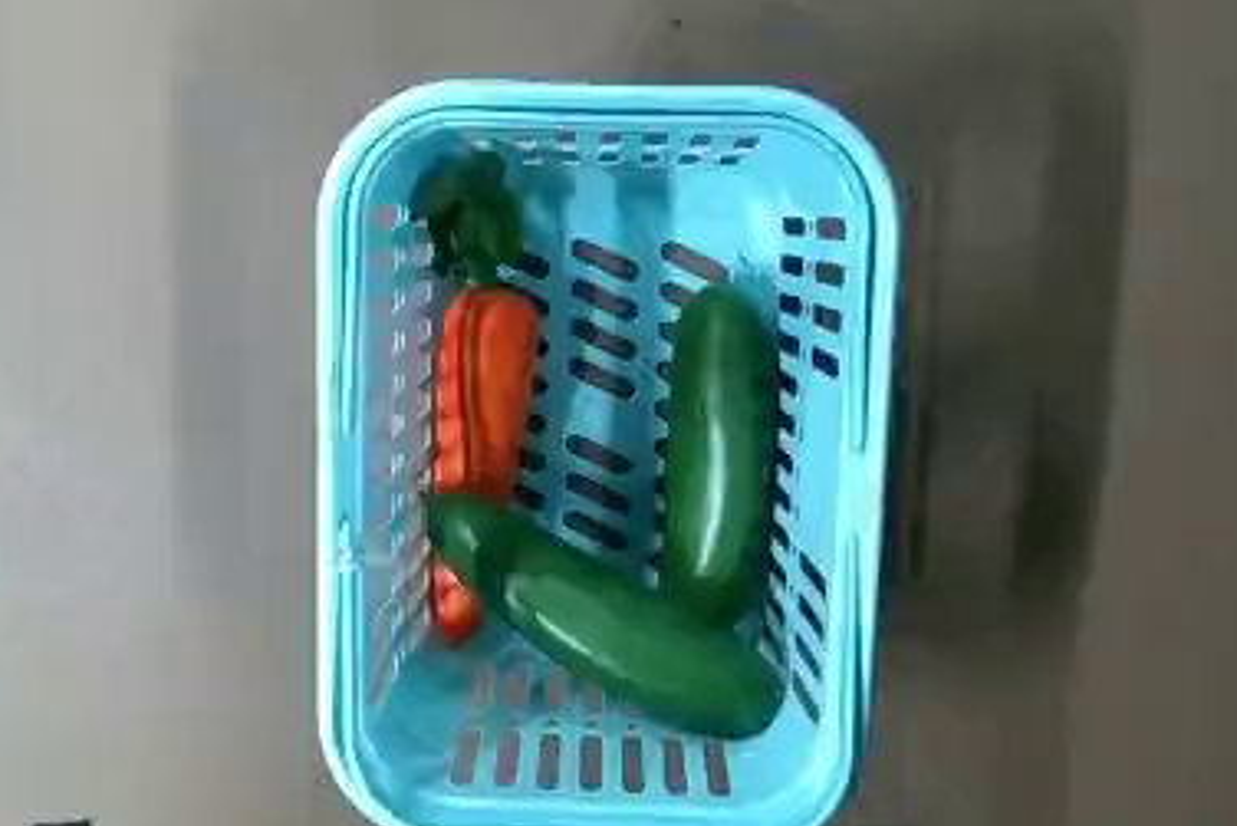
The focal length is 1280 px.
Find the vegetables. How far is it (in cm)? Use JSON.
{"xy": [715, 455], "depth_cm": 55.3}
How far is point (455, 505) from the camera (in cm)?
55.1
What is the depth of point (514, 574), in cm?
53.3
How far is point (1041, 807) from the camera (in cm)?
61.4
